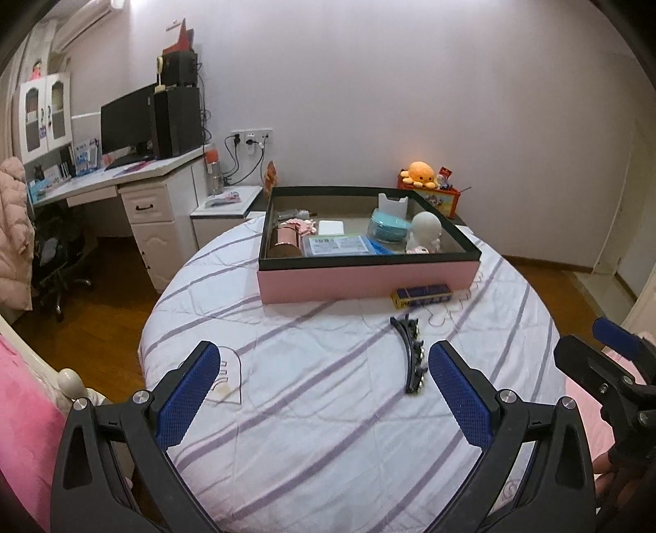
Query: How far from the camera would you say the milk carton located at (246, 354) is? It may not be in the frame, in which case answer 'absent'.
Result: absent
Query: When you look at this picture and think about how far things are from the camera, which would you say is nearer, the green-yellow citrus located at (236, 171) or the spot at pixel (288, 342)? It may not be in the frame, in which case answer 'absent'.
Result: absent
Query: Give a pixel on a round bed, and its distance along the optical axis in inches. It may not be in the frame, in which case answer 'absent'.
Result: (328, 431), 6.6 in
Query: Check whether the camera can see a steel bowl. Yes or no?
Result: no
